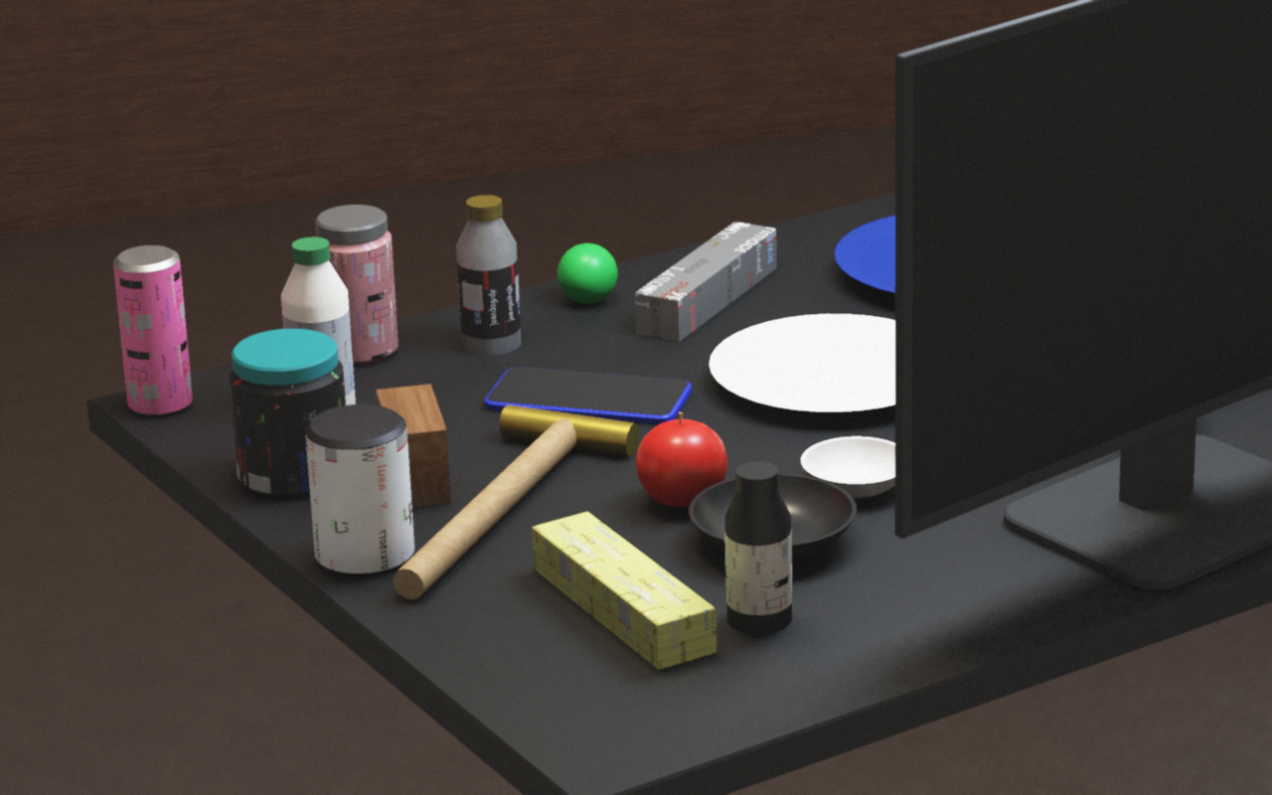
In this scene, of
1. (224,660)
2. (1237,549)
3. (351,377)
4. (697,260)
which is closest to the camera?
(1237,549)

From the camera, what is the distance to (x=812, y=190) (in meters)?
5.803

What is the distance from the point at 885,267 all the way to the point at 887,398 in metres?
0.303

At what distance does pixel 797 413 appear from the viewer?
267.7 cm

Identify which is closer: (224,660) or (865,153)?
(224,660)

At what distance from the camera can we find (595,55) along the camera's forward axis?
589.1cm

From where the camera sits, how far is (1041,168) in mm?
2268

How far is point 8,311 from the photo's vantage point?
212.55 inches

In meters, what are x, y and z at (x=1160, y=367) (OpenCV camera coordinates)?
(0.383, -0.022, 2.416)

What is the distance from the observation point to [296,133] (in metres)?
5.794

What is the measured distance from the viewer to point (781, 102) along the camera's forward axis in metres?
6.026

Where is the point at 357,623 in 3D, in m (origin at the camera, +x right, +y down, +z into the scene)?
(-0.200, 0.162, 2.369)

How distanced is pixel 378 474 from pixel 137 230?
341.1 centimetres

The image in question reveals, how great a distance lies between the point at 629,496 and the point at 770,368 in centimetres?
26.0

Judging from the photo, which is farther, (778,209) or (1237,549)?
(778,209)

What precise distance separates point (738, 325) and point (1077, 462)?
0.527 metres

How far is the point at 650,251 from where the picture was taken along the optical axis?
5.555 metres

